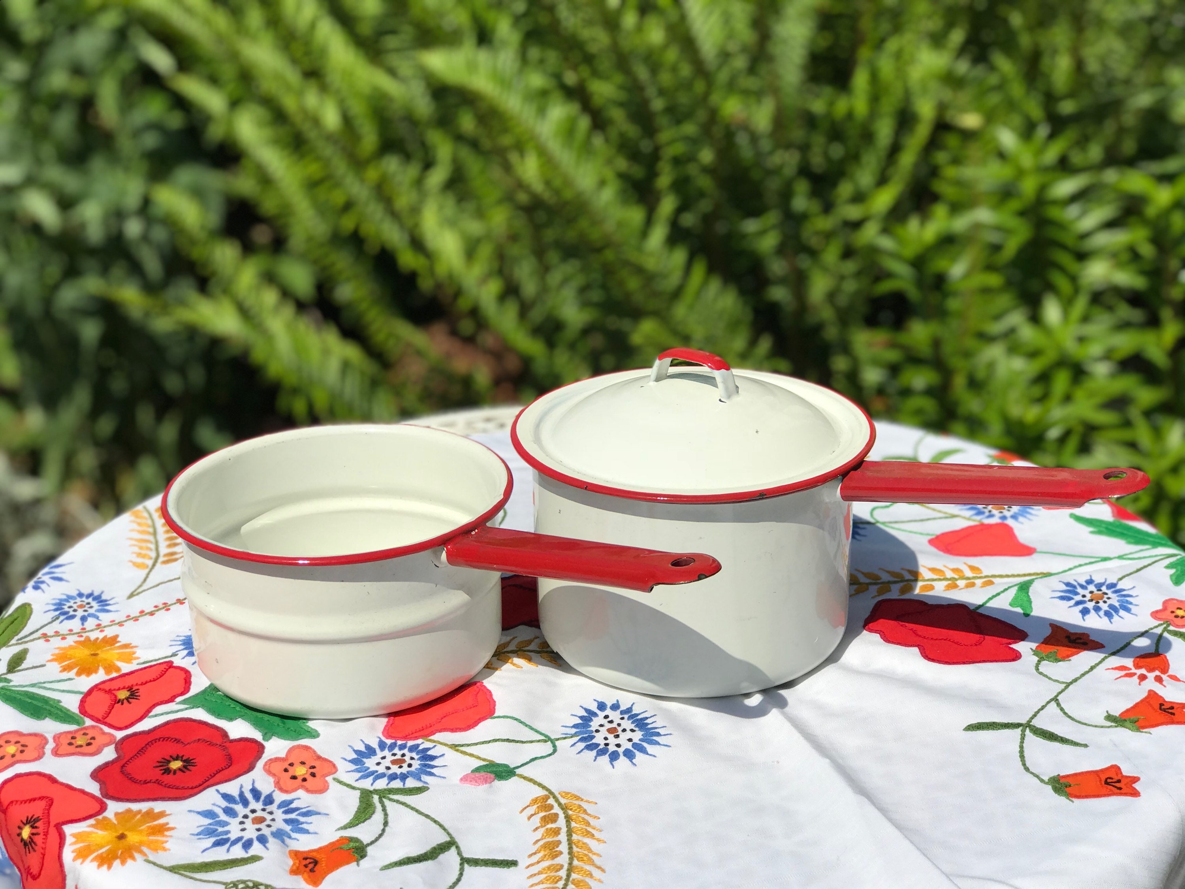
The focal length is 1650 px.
camera-to-point at <447, 590> distance ... 0.821m.
camera-to-enamel lid near <692, 434> distance ... 0.831m.
camera-to-enamel pan interior distance ... 0.949m.
camera-to-enamel pot with lid near <729, 510> distance ... 0.802m.
camera-to-red enamel handle near <986, 484> distance ... 0.828m.
